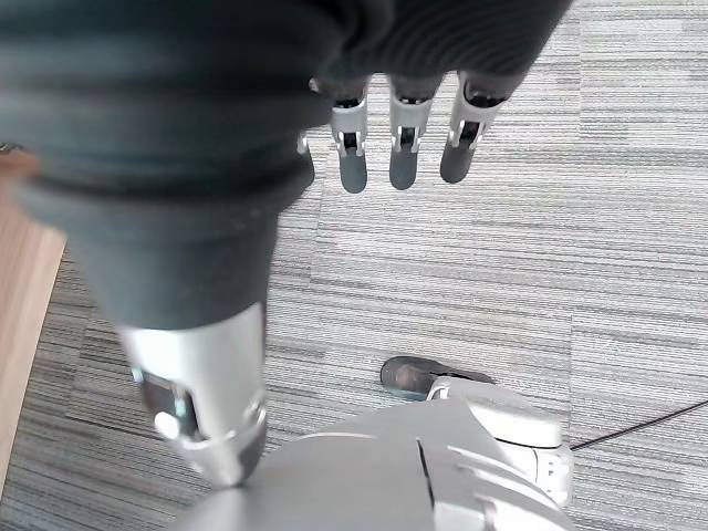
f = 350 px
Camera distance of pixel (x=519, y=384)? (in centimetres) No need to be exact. about 51 centimetres
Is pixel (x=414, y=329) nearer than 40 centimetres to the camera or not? no
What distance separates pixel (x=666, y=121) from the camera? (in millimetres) about 533 millimetres
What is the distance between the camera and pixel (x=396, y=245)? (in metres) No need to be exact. about 0.58 metres
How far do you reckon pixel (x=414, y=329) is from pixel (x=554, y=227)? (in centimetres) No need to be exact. about 27 centimetres
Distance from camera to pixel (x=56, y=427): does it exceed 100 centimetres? no
